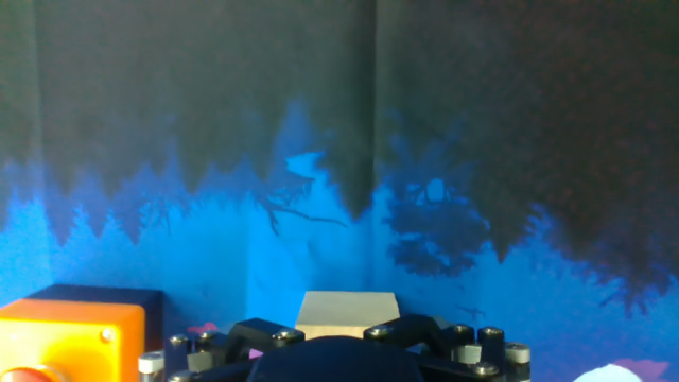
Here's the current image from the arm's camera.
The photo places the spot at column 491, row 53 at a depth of 12.0 in.
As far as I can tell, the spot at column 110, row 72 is 12.1 in from the camera.
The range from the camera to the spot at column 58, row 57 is 12.1 in.
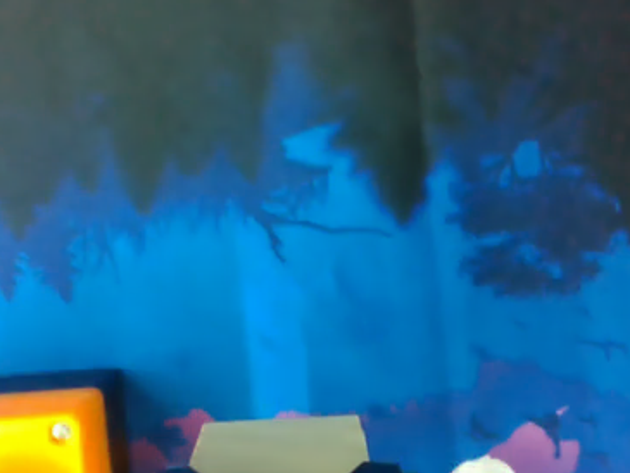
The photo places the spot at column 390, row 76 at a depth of 12.5 in.
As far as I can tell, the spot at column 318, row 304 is 12.9 in from the camera.
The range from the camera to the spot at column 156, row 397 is 13.1 in.
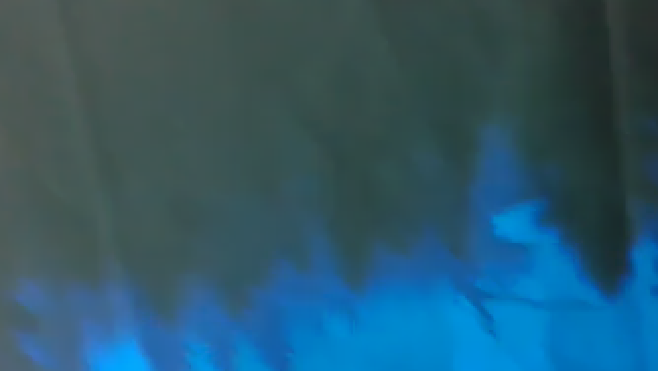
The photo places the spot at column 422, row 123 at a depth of 14.8 in.
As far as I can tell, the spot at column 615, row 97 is 14.2 in from the camera.
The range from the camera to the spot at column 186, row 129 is 15.5 in.
